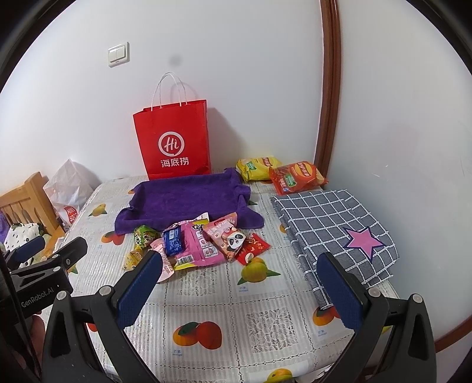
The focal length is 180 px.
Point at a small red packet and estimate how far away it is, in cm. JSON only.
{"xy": [254, 245], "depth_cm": 38.1}
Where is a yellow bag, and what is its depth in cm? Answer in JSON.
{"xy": [253, 169], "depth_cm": 60.4}
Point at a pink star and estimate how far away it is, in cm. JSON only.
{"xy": [362, 239], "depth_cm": 35.9}
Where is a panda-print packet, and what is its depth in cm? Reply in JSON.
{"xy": [221, 232], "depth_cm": 36.9}
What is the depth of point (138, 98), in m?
0.508
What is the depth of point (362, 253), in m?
0.324
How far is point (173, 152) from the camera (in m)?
0.536
